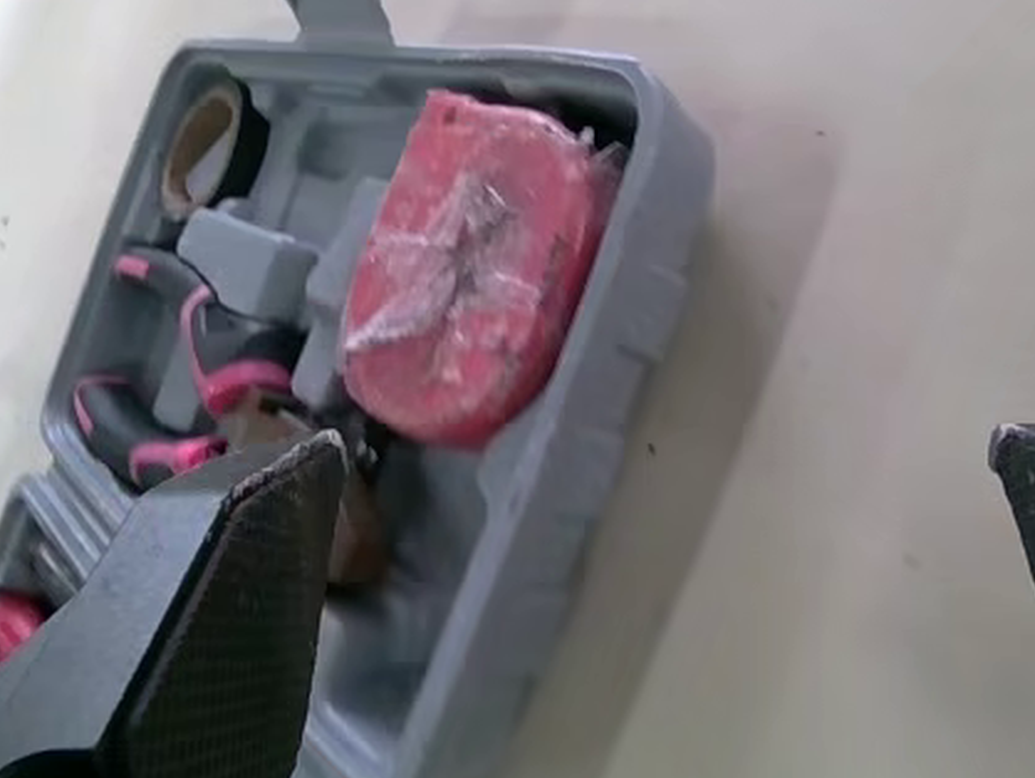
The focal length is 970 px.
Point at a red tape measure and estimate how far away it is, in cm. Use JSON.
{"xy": [464, 273], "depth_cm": 15.6}
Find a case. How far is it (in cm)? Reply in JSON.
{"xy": [622, 348], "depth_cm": 14.4}
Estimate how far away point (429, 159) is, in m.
0.173
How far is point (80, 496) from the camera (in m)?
0.253
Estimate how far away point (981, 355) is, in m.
0.118
